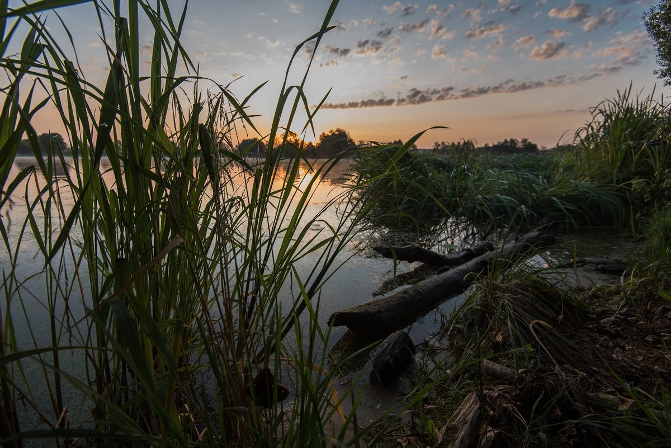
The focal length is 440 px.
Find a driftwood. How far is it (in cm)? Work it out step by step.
Location: (427, 292)
Edge pixels: (336, 326), (550, 235)
Apparent size = √((550 - 336)² + (326 - 235)²) = 233 px
Real size ≈ 190.0 cm
Depth = focal length × real size / apparent size = 440 × 190.0 / 233 = 358.8 cm
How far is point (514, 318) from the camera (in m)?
2.785
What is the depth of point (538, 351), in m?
2.599
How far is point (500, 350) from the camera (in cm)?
280.4
